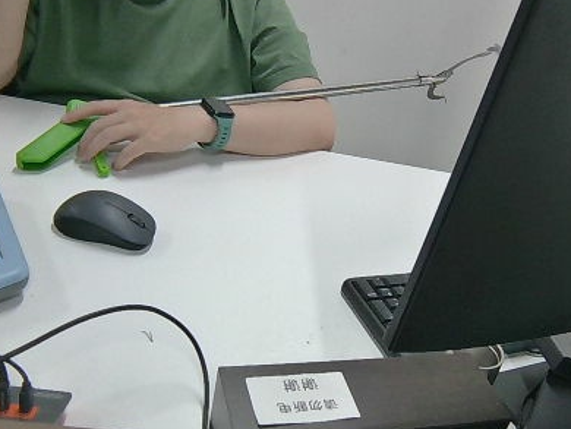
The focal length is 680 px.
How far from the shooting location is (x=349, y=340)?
0.680 metres

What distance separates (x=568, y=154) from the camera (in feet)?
1.310

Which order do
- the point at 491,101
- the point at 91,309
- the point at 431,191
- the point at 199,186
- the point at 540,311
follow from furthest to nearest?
the point at 431,191, the point at 199,186, the point at 91,309, the point at 540,311, the point at 491,101

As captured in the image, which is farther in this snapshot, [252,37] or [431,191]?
[252,37]

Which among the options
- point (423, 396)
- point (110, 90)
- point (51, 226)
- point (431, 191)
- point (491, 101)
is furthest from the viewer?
point (110, 90)

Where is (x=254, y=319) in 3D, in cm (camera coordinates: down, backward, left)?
(10.7, -68.4, 3.2)

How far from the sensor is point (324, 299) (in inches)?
28.88

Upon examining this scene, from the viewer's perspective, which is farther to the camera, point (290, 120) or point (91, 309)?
point (290, 120)

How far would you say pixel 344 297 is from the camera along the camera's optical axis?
2.432 feet

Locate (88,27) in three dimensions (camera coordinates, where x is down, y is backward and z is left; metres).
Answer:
(-0.280, -1.080, 0.293)

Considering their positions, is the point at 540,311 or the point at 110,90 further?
the point at 110,90

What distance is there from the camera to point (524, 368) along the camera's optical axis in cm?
67.3

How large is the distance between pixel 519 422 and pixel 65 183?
0.586 meters

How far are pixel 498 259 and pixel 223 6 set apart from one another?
2.724 feet

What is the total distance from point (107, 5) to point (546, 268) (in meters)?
0.842

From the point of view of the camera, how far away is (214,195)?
34.96 inches

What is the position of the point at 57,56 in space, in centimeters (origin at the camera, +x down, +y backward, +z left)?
(-23.3, -106.7, 33.5)

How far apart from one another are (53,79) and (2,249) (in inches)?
18.59

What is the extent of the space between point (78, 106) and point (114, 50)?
0.214 m

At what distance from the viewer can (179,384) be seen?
0.592 metres

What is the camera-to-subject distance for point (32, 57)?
3.503 feet

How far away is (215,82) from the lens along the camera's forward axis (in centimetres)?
114.0

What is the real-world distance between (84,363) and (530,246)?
38.6 cm
